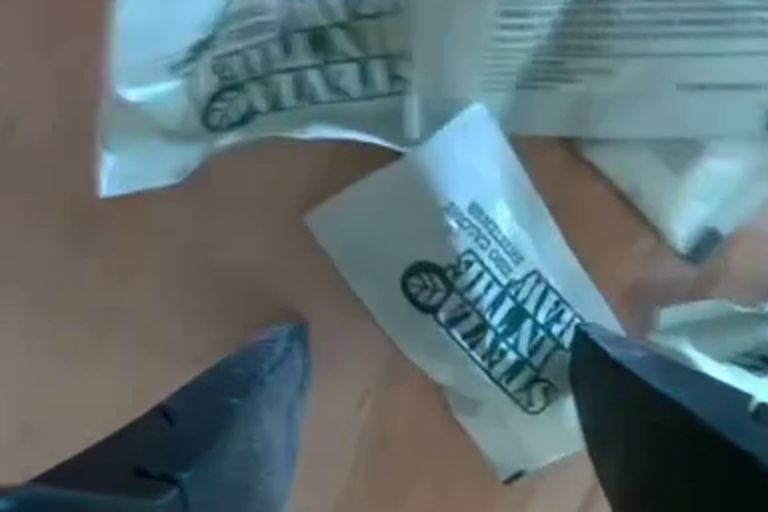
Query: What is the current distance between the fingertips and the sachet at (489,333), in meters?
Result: 0.009 m
